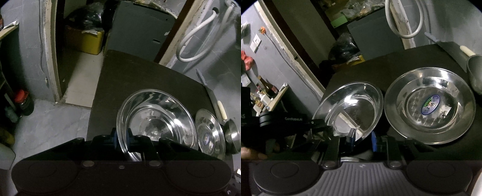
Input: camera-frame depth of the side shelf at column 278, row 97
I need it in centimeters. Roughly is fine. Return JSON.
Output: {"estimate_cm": 72}
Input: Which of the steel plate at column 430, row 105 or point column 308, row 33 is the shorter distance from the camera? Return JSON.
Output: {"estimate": "steel plate at column 430, row 105"}
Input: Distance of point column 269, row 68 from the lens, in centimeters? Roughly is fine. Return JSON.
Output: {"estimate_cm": 67}
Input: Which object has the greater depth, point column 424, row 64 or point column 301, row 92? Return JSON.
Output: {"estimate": "point column 301, row 92"}
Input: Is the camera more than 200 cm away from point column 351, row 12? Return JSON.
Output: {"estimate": false}
